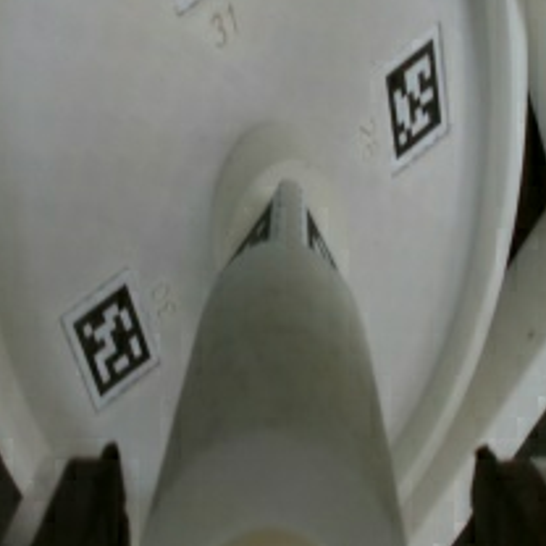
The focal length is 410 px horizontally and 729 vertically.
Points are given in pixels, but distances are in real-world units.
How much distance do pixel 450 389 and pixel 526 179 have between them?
6.4cm

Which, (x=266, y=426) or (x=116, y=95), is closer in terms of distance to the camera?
(x=266, y=426)

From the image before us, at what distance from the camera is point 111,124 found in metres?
0.136

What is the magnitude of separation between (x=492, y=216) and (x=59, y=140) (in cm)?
16.7

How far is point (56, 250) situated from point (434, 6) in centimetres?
14.4

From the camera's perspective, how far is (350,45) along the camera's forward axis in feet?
0.493

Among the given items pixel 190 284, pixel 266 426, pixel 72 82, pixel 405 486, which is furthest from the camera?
pixel 405 486

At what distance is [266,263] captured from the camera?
8.5cm

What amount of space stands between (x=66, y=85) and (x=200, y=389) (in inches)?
3.62

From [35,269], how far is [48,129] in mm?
28

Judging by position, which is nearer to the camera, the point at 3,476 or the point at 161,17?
the point at 161,17

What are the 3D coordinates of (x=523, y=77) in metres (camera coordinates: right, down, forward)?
(0.096, -0.042, 0.160)

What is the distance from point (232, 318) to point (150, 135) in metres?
0.078

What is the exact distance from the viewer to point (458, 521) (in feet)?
0.629

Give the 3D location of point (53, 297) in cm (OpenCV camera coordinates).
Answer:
(-7.6, 0.5, 14.4)

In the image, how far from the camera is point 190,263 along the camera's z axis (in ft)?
0.507

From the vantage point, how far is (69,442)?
15.9 centimetres

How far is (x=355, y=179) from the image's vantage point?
16.4 cm

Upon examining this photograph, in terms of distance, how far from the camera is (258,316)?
0.240ft

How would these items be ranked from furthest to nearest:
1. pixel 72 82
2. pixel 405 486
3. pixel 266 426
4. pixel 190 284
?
pixel 405 486, pixel 190 284, pixel 72 82, pixel 266 426

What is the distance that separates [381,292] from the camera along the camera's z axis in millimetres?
180

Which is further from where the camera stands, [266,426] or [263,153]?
[263,153]

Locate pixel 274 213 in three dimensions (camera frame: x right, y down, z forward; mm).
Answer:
(0, -9, 107)
